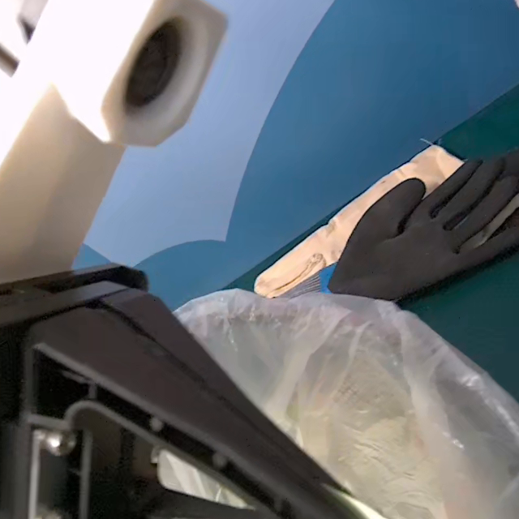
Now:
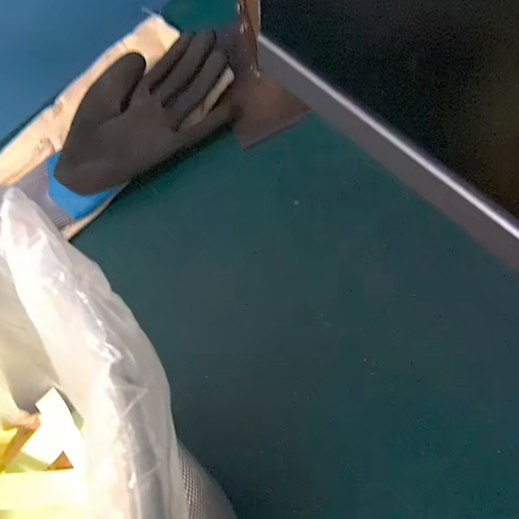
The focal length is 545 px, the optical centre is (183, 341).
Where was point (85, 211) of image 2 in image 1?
hidden
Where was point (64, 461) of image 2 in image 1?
out of view
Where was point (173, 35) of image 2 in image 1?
[455, 163]
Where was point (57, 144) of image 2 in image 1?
[329, 259]
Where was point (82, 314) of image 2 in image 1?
[491, 417]
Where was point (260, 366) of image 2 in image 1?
out of view
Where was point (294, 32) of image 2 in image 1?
out of view
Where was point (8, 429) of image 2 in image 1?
hidden
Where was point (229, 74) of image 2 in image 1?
out of view
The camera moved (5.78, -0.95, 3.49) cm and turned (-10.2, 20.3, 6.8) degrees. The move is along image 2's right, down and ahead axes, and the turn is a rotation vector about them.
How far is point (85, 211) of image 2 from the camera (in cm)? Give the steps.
Same point in image 1: hidden, so can't triangulate
Depth ≈ 51.6 cm
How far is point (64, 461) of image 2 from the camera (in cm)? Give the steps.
Same point in image 1: out of view, so can't triangulate
Depth ≈ 34.8 cm
